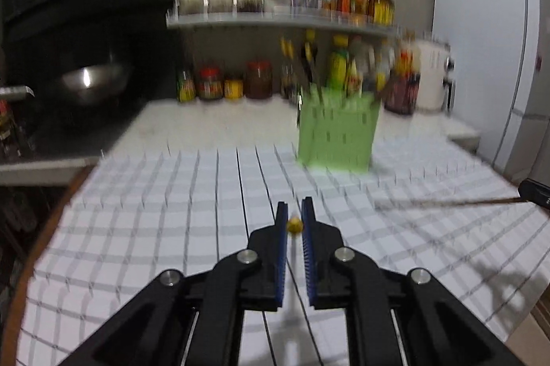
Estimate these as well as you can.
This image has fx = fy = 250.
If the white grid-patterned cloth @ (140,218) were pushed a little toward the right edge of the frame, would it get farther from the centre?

no

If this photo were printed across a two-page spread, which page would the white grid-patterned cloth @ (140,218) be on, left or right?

left

